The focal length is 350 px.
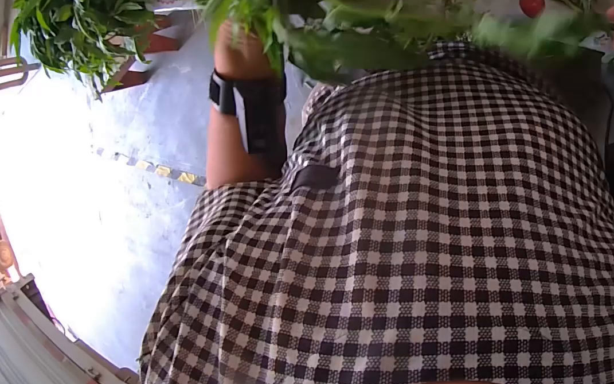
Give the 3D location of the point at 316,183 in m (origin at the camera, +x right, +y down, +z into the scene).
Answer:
(0.007, -0.006, 0.253)

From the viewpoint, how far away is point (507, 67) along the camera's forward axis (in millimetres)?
358

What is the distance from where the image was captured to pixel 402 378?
0.451 feet

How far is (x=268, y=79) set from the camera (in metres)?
0.29

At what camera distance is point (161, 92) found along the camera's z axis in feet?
4.88

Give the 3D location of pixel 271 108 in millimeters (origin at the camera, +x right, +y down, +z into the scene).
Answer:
(-33, -71, 305)

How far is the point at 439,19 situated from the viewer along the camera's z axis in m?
0.25

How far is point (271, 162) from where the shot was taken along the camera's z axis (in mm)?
345

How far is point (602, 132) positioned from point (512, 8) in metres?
0.26

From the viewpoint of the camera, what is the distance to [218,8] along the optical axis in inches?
9.00

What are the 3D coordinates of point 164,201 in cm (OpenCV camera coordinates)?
(-75.0, 6.9, 173.3)

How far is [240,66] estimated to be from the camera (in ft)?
0.99

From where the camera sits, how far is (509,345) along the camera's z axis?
132 mm

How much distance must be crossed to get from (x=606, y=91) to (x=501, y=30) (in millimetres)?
371
